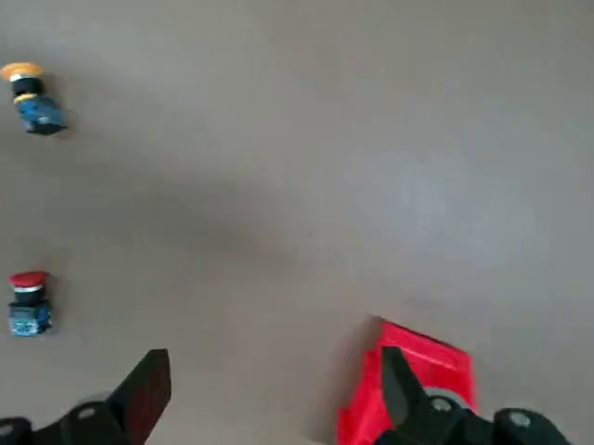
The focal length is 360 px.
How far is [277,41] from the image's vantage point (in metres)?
0.42

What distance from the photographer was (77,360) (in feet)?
1.56

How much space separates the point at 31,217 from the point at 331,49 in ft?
1.40

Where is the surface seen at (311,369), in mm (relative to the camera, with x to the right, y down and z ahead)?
(17, 189, 464)

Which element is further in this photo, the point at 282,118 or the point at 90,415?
the point at 282,118

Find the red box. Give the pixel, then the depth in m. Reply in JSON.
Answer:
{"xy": [441, 367], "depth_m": 0.435}

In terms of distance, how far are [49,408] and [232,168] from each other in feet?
1.36

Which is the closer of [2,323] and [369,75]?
[369,75]

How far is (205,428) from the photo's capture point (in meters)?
0.48

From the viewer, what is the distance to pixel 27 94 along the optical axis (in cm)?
41.7

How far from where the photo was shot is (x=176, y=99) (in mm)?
431

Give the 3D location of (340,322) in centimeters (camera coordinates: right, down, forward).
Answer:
(5.3, 12.4, 45.5)

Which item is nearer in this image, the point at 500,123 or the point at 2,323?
the point at 500,123

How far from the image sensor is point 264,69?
16.64 inches

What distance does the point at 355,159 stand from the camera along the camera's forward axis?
0.43 metres

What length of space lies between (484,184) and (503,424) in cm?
39.3

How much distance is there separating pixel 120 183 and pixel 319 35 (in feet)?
0.98

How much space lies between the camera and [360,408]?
1.425ft
